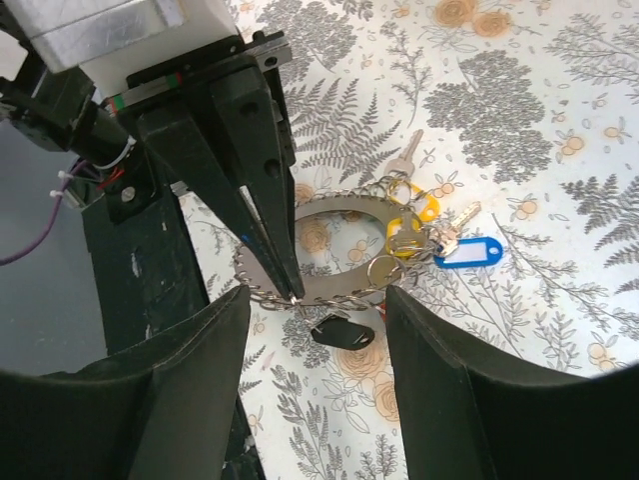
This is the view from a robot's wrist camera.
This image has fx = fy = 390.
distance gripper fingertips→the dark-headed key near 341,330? The dark-headed key near 341,330 is 13.2 cm away.
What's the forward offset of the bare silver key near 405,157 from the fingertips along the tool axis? The bare silver key near 405,157 is 19.3 cm ahead.
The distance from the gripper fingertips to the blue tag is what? approx 18.2 cm
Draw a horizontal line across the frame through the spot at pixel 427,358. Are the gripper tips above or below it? In the frame, the gripper tips are above the spot at pixel 427,358.
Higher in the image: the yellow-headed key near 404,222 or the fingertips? The yellow-headed key near 404,222 is higher in the image.
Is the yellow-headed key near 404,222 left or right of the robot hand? My answer: right.
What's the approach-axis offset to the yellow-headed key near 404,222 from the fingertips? Something like 10.7 cm.
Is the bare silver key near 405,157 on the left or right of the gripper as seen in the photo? Going by the photo, right.
